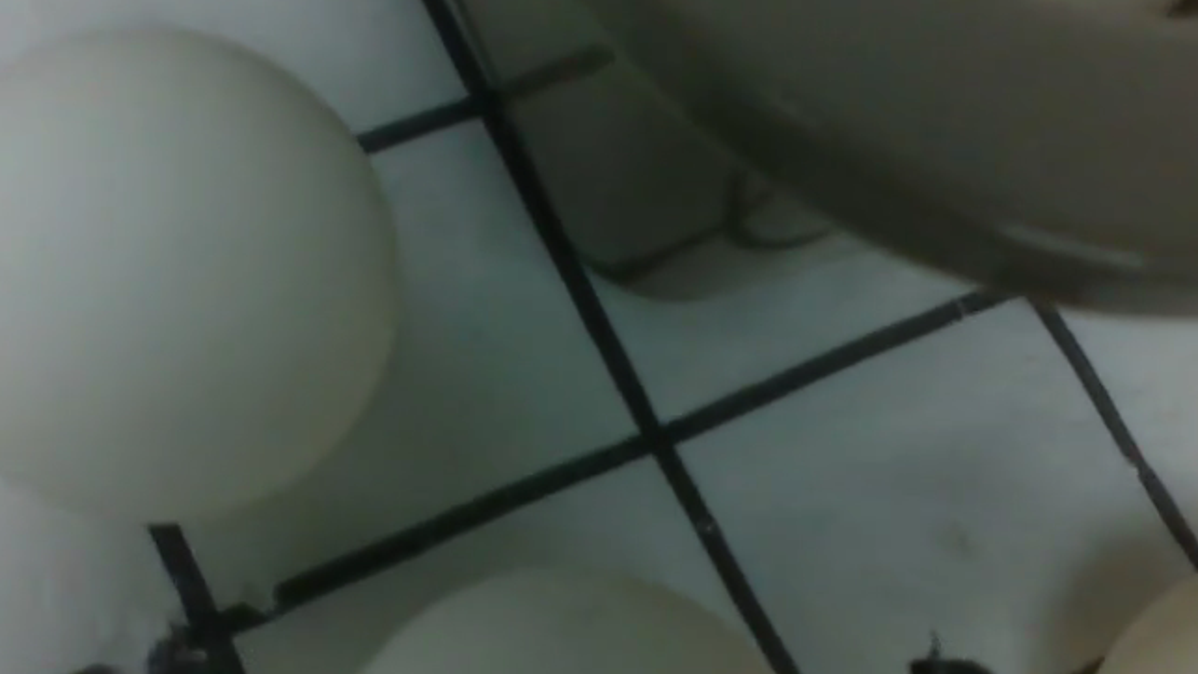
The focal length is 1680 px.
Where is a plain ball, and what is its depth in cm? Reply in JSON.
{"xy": [148, 259], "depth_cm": 13.0}
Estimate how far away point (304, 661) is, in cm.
15.1
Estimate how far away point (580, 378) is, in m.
0.169
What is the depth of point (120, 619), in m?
0.147
